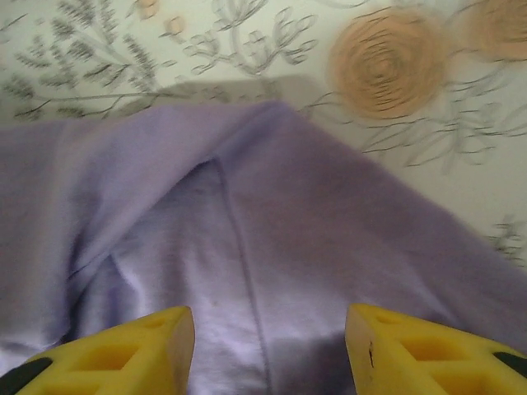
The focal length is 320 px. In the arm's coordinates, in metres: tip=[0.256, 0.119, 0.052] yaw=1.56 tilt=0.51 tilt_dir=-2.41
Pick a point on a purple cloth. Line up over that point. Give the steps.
Purple cloth: pixel (231, 211)
Where the gripper would land: (292, 291)
Offset right in the image: about -0.024 m
Offset up in the image: about 0.028 m
Image right, in the arm's axes = (cos(yaw), sin(yaw)) = (cos(1.56), sin(1.56)) = (0.011, 1.000)
Image up, in the arm's axes = (-sin(yaw), cos(yaw)) = (-1.000, 0.011)
Move = offset right * image right + offset up * image up = -0.024 * (0.011, 1.000) + 0.028 * (-1.000, 0.011) = (-0.028, -0.024) m
Goal = tip + move = (0.256, 0.119) + (-0.028, -0.024) = (0.228, 0.095) m
Distance to move = sqrt((-0.028)^2 + (-0.024)^2) = 0.037 m
Lined up already (within 0.02 m)? 0.037 >= 0.02, so no
